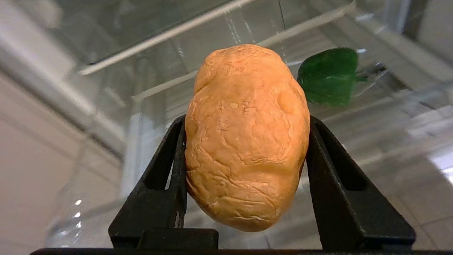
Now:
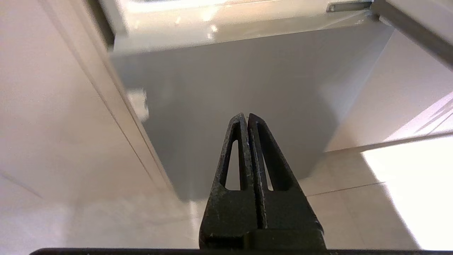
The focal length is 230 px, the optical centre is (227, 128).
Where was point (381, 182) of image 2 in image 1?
out of view
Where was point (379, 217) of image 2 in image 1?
out of view
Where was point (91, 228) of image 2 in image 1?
out of view
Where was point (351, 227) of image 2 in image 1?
out of view
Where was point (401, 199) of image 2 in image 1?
out of view
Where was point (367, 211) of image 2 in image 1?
out of view
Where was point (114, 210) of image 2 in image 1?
out of view
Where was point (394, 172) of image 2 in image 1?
out of view
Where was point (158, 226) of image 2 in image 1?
out of view
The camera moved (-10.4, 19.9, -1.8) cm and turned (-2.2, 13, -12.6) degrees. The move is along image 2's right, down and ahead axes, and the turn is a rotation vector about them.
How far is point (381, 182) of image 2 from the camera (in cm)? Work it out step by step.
Same point in image 1: out of view, so can't triangulate
Depth by eye ~ 111.9 cm
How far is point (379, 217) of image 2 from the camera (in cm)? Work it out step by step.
Same point in image 1: out of view, so can't triangulate
Depth by eye ~ 103.4 cm
